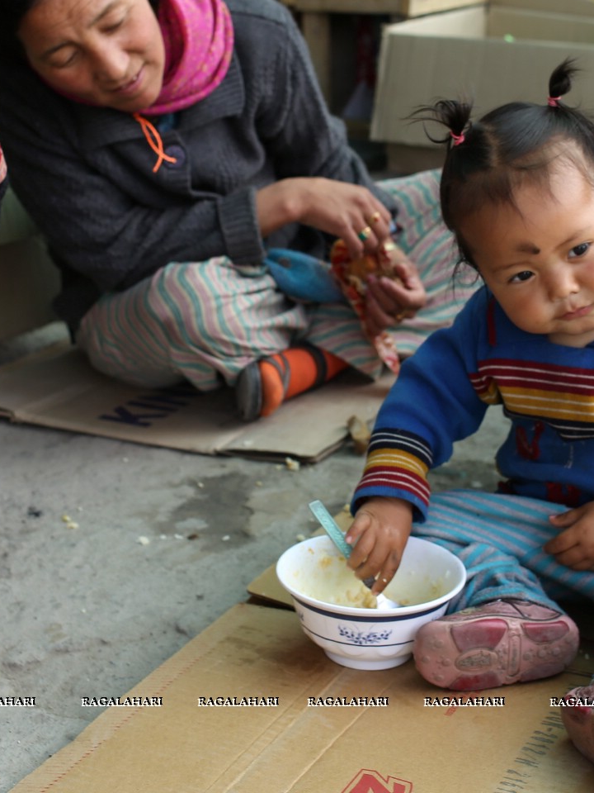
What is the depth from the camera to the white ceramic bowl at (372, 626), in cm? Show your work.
Edge pixels: (276, 576), (466, 576)
True size across the view: about 23.8 cm
Apparent size = 466 - 276 = 190 px
Focal length: about 1190 px
Depth = focal length * true size / apparent size = 1190 * 23.8 / 190 = 149.1 cm
